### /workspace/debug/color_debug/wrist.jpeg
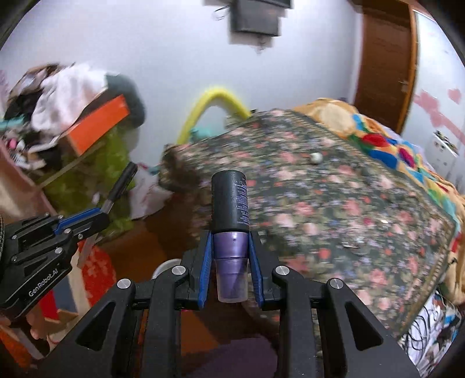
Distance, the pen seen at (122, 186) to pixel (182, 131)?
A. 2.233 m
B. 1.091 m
B
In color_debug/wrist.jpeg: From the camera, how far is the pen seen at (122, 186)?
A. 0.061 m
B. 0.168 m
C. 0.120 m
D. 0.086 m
B
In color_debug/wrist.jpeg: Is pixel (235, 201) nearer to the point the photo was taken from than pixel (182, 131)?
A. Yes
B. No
A
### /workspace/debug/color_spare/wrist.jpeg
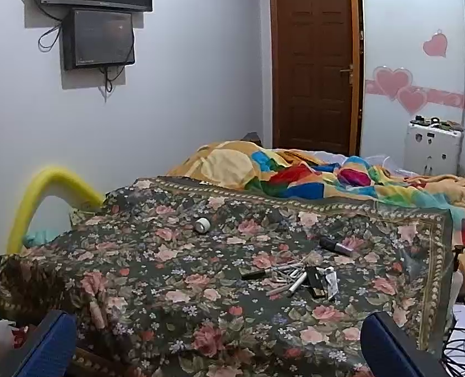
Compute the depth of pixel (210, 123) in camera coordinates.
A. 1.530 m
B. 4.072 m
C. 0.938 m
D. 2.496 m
D
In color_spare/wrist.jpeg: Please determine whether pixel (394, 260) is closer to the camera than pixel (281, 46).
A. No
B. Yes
B
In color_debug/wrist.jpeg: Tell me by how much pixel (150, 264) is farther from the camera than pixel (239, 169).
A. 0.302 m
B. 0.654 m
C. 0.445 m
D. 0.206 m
A
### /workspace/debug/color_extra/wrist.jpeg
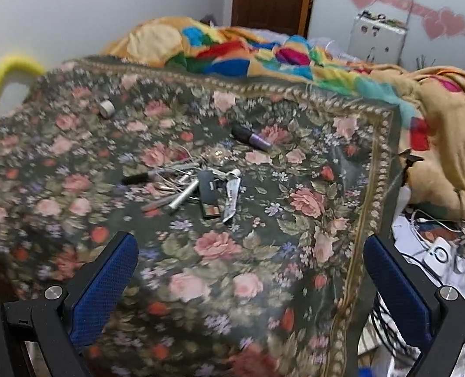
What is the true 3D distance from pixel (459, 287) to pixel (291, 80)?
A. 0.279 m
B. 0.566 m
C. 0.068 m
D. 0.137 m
B
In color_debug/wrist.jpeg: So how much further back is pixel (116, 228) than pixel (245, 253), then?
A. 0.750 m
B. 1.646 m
A
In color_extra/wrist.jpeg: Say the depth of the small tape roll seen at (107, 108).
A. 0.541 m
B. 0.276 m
A
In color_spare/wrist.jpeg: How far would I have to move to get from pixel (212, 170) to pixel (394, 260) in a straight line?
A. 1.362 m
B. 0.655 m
B
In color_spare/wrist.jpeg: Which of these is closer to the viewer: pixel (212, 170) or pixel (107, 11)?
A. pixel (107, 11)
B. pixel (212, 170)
B
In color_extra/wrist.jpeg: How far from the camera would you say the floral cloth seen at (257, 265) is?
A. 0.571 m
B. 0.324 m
B
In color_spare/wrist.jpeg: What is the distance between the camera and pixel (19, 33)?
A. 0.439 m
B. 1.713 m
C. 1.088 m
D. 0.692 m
C
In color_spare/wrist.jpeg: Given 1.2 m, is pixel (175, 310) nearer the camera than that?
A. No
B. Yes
B
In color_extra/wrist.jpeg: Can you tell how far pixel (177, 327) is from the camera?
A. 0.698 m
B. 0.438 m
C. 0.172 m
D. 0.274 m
D
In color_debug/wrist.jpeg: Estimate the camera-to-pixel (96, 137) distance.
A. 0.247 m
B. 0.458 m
B
